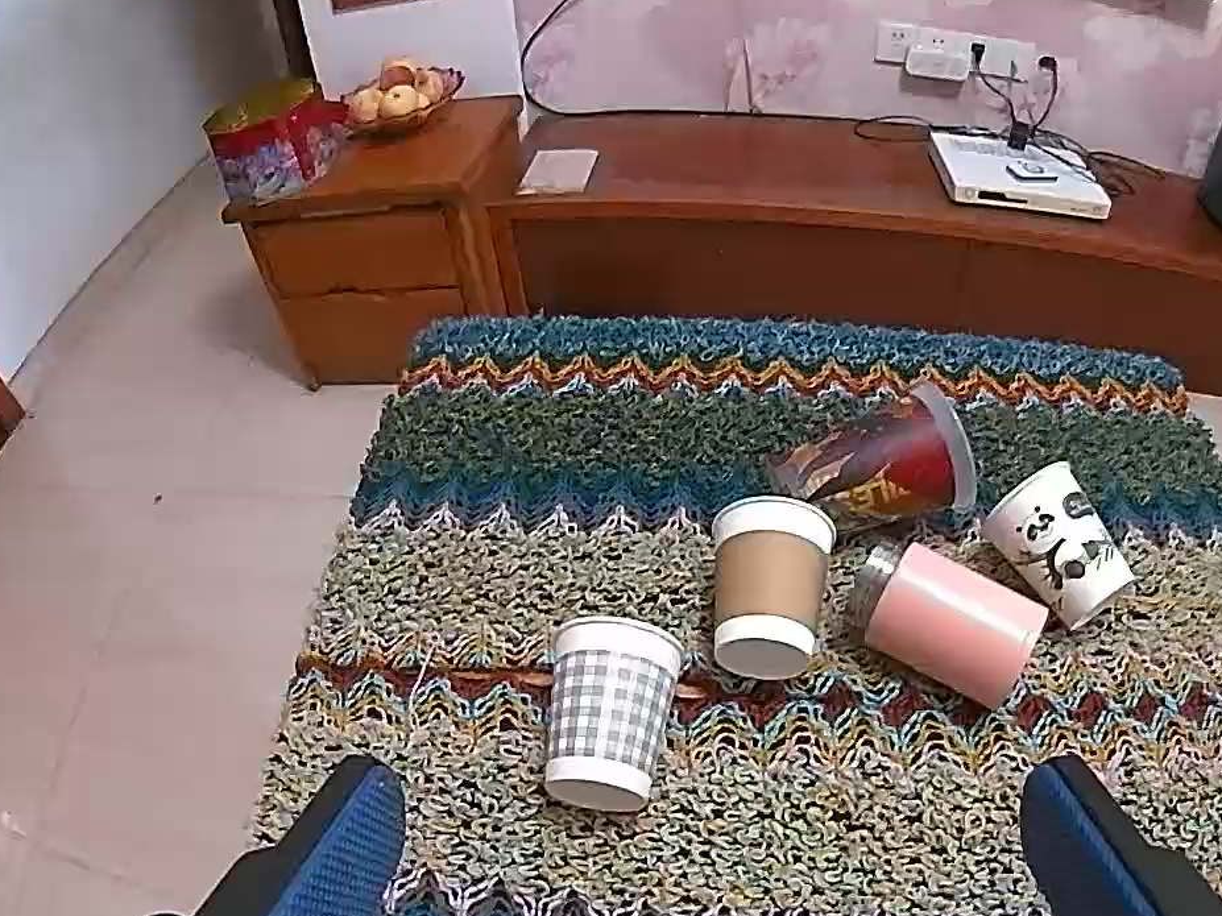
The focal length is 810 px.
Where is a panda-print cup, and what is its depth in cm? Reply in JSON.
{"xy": [1059, 541], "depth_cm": 44.6}
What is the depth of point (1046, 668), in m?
0.459
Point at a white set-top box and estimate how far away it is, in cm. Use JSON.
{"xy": [1019, 175], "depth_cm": 132.3}
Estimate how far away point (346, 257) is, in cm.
129.6
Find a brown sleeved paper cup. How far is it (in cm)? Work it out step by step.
Position in the image: (769, 587)
Opposite edges: (773, 496), (773, 680)
Span in the image = 680 - 496 = 184 px
Actual span ≈ 10.0 cm
Depth = focal length · actual span / span in the image = 810 · 10.0 / 184 = 44.0 cm
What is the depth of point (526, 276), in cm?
146.1
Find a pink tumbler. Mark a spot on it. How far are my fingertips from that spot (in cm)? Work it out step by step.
Where the fingertips would meet: at (704, 752), depth ≈ 13.1 cm
Pink tumbler: at (947, 624), depth ≈ 41.7 cm
Forward = object depth - fingertip depth = 41.7 - 13.1 = 28.6 cm
Right of the fingertips ≈ 12.8 cm
Down from the fingertips ≈ 0.9 cm
Distance = √(forward² + right² + down²) = √(28.6² + 12.8² + 0.9²) = 31.3 cm
